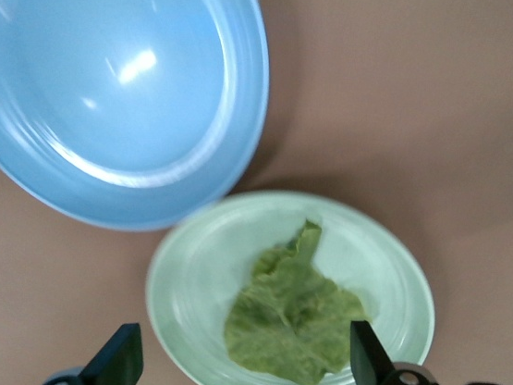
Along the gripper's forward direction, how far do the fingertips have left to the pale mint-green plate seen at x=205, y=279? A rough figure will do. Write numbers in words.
nine centimetres

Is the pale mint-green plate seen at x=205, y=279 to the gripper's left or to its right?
left

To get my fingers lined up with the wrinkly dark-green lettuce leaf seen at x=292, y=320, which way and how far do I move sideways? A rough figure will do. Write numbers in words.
right three centimetres

